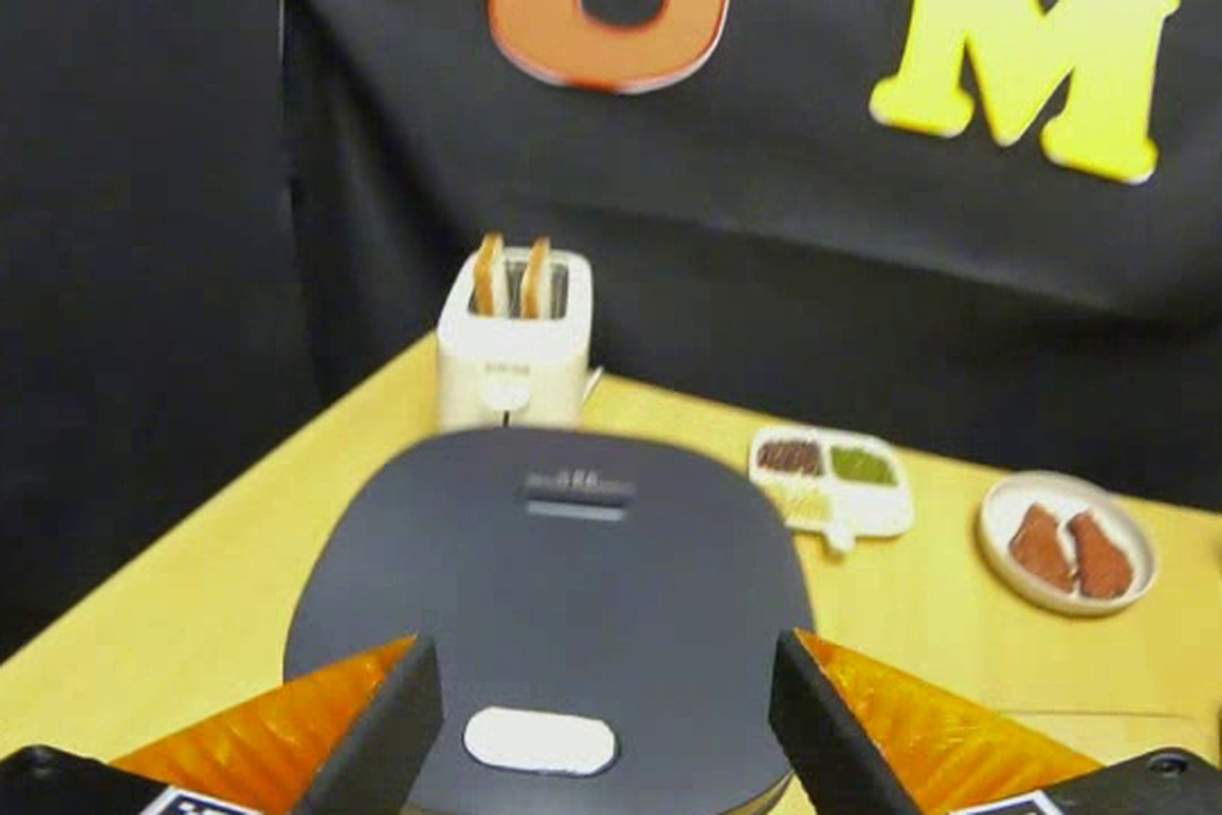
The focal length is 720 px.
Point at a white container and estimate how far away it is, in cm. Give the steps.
Position in the image: (512, 363)
Edges: (437, 340), (589, 340)
Apparent span = 589 − 437 = 152 px
Physical span ≈ 11.6 cm
Distance from the camera = focal length × physical span ÷ apparent span = 720 × 11.6 ÷ 152 = 54.9 cm
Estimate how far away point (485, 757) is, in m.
0.179
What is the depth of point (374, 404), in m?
0.687
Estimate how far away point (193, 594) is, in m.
0.414
